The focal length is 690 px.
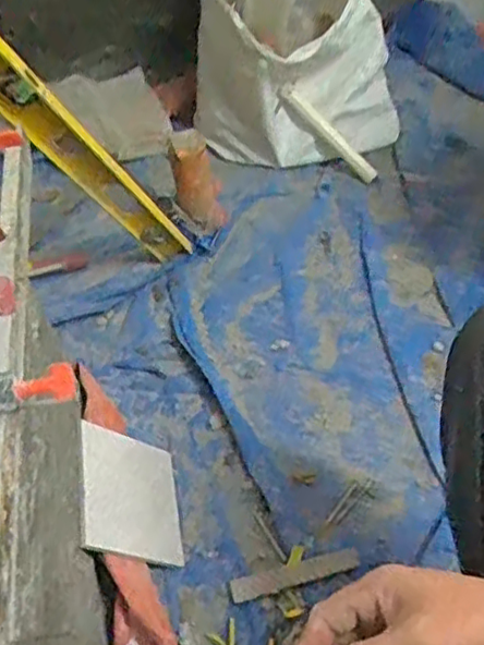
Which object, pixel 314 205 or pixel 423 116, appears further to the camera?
pixel 423 116

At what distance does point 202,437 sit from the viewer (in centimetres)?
90.0

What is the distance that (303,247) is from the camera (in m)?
1.126

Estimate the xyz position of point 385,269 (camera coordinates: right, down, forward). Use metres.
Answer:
(0.225, -0.083, 1.077)

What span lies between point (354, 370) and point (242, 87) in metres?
0.532

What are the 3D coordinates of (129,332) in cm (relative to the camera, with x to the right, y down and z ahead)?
(-16.8, 1.5, 102.4)

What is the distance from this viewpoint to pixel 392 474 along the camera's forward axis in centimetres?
87.8

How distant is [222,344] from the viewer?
3.320 ft

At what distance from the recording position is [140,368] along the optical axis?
0.983m

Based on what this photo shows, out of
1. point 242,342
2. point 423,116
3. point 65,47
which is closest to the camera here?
point 242,342

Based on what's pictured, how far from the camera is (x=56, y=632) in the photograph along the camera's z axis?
579mm

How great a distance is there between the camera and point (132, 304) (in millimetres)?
1046

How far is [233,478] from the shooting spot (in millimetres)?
866

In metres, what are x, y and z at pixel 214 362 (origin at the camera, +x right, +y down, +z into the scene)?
(-0.040, 0.057, 0.987)

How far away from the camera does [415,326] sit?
3.315 feet

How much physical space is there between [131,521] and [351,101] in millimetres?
758

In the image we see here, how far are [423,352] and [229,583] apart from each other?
41.7 centimetres

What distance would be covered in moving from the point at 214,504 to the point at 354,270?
0.440 metres

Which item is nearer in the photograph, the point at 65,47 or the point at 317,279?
the point at 317,279

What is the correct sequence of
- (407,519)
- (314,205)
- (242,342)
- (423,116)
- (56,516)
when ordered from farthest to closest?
(423,116) > (314,205) > (242,342) > (407,519) > (56,516)

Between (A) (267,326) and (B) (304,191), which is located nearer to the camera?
(A) (267,326)

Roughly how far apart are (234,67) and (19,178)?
0.587 metres

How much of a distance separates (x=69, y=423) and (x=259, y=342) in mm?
344
